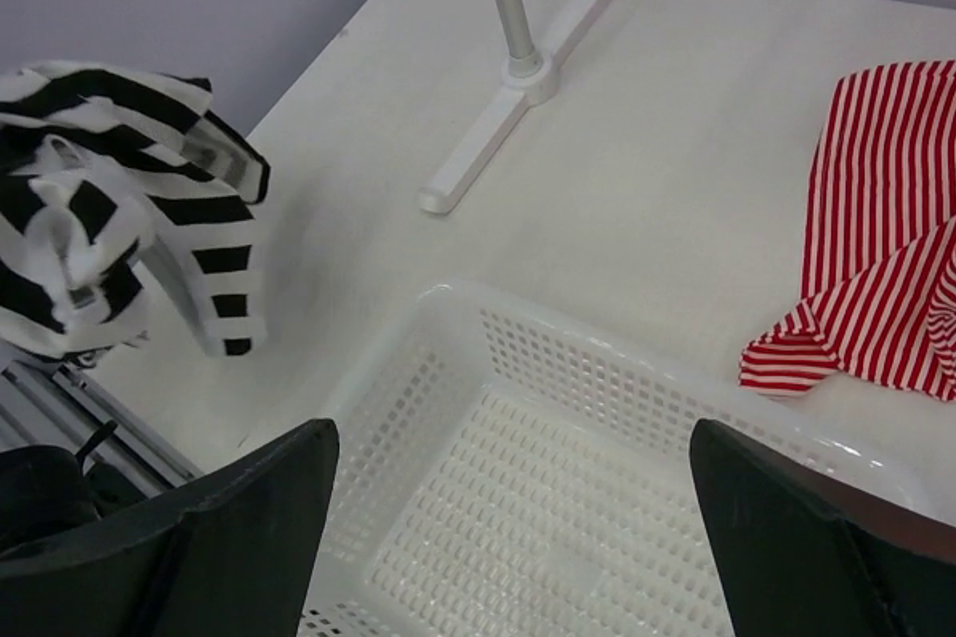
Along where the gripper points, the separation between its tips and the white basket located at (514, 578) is 8.3 centimeters.
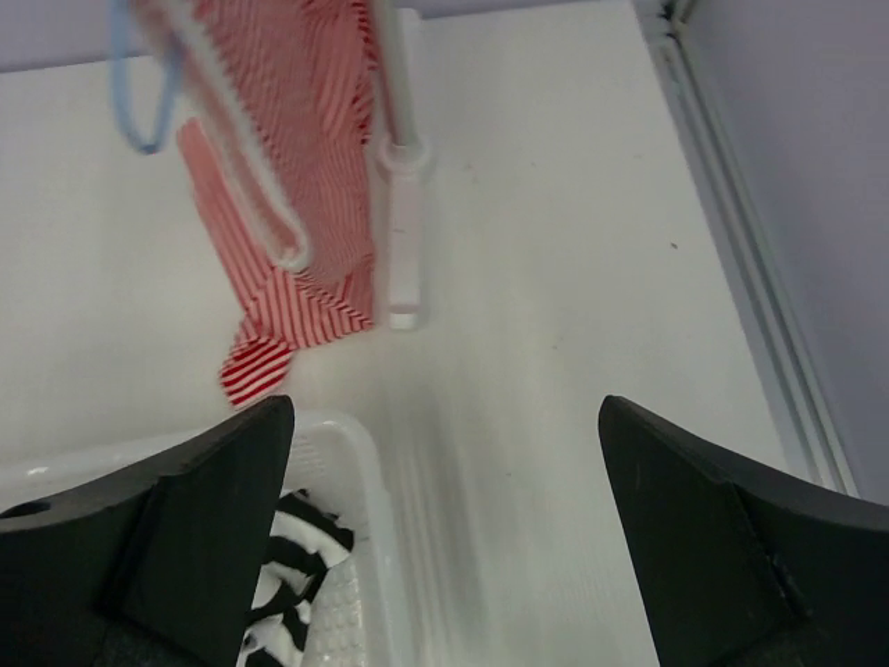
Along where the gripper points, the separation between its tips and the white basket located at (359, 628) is 1.9 centimeters.
